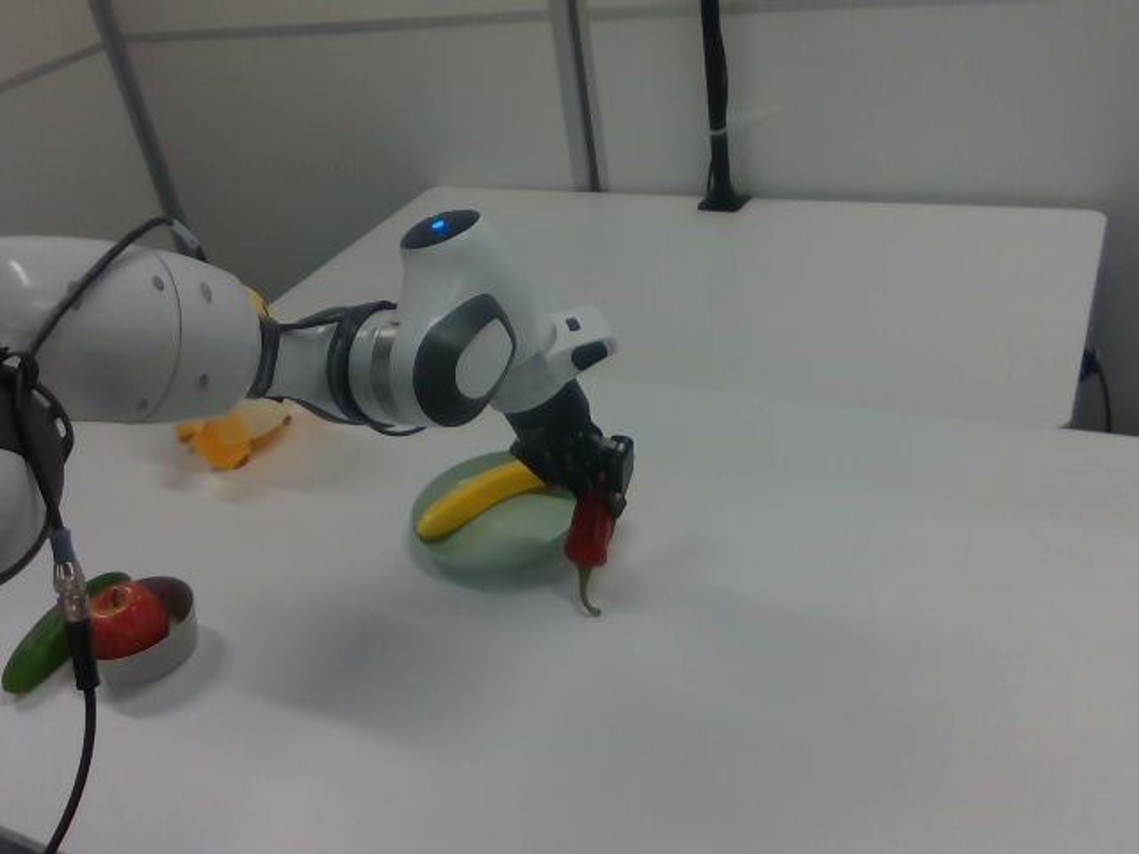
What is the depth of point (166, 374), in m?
0.634
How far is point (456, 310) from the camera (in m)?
0.843
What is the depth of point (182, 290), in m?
0.640
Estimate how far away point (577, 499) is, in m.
1.081
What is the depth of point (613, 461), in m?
0.995
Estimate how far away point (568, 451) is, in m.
1.012
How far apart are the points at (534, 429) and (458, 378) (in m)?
0.158
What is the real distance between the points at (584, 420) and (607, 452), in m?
0.040
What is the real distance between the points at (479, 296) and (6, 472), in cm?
41.6
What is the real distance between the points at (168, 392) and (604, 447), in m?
0.450
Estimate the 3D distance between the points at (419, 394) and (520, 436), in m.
0.185
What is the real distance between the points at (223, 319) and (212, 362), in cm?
2.7
